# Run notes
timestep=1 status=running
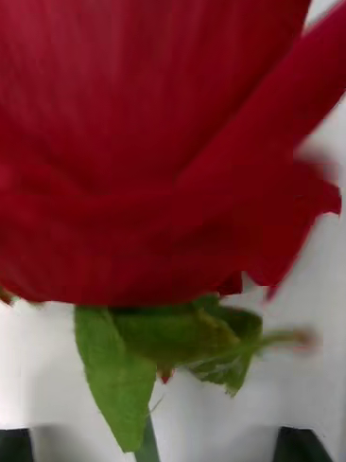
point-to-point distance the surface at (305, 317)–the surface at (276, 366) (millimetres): 16
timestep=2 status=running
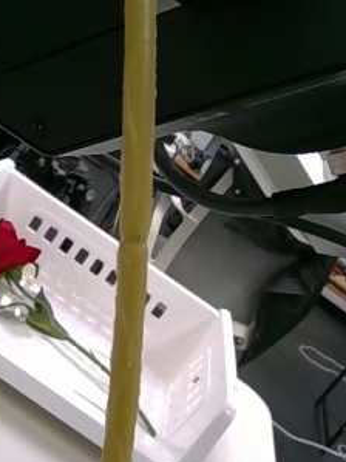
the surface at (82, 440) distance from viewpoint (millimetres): 604
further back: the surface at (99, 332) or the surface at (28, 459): surface at (99, 332)
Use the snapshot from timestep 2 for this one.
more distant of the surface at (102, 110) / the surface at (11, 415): surface at (11, 415)
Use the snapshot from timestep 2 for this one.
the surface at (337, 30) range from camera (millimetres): 99
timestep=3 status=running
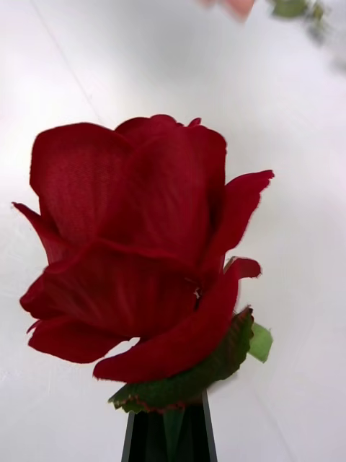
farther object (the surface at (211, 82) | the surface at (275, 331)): surface at (211, 82)
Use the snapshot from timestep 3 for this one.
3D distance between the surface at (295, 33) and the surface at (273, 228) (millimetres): 379
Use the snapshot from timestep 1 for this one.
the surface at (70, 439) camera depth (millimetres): 109
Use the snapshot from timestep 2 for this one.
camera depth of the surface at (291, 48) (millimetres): 102
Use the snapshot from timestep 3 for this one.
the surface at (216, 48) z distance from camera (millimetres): 407
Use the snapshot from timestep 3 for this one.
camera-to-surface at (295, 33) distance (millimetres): 477
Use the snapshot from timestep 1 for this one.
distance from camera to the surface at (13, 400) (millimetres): 110
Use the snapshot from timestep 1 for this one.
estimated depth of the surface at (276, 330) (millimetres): 104
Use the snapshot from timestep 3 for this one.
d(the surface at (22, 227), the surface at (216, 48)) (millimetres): 363
